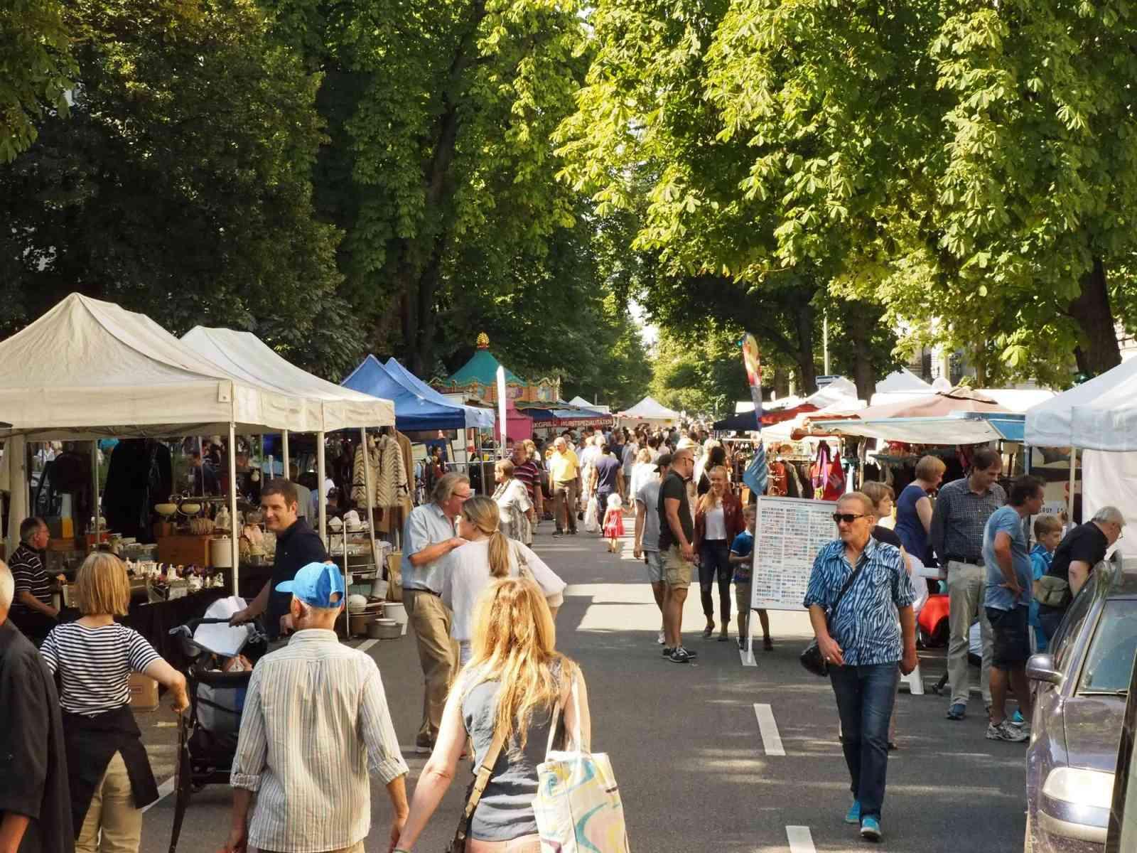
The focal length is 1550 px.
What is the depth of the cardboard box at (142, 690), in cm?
1175.0
